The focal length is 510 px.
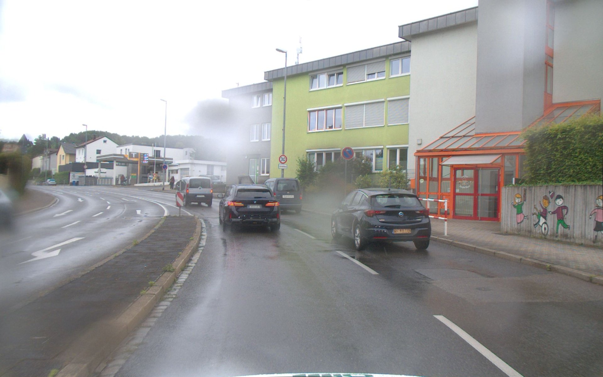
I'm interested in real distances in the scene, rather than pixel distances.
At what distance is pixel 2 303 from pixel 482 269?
7.64 meters

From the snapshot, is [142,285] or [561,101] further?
[561,101]

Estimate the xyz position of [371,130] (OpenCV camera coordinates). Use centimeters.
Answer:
(473, -385, 3709)

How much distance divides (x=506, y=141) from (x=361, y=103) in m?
15.8

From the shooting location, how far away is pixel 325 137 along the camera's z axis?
4024 centimetres

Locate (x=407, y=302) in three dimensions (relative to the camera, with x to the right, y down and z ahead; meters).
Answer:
(2.24, 2.47, 11.26)

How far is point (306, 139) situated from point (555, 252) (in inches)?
1245

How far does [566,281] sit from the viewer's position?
8.13m

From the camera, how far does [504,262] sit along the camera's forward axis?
33.0 ft

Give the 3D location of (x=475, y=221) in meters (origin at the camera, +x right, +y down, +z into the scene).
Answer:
(6.51, 1.34, 19.56)

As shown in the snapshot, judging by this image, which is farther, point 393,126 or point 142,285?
point 393,126

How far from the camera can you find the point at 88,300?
19.8ft

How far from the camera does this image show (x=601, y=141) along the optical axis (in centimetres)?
1341

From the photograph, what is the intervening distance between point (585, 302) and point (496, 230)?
943 cm

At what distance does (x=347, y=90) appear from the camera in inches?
1529

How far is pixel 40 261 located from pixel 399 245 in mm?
7525

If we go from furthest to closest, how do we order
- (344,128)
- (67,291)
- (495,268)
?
(344,128) > (495,268) > (67,291)

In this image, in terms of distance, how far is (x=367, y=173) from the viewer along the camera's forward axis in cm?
3014

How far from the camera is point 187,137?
22.1 meters

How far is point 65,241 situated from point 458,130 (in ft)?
62.2

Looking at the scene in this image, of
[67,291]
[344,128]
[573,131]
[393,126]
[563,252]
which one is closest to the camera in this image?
[67,291]

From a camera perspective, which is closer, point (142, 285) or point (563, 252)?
point (142, 285)

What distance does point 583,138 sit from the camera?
14030mm
